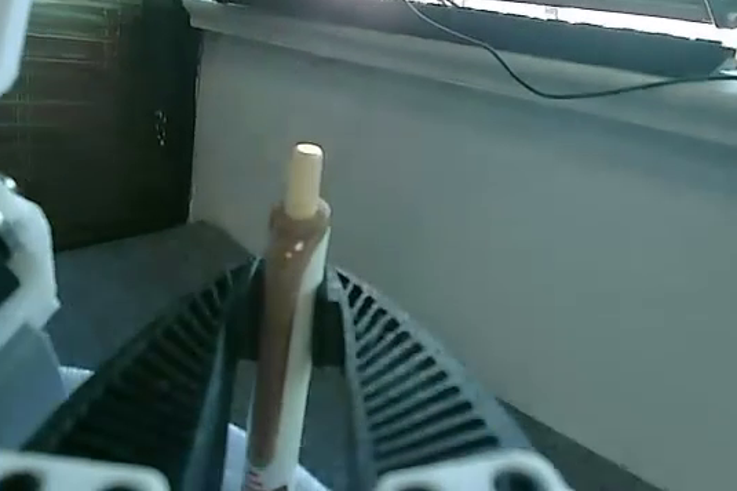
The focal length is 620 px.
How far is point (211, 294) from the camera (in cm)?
11.6
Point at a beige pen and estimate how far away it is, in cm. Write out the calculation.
Position in the image: (300, 221)
Edge pixels: (261, 315), (312, 321)
Size in pixels = sqrt((312 - 261)**2 + (321 - 315)**2) = 51 px
Real size ~ 1.0 cm
Distance = focal length * real size / size in pixels = 620 * 1.0 / 51 = 12.2 cm
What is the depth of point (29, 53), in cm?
62.5
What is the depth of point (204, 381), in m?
0.094
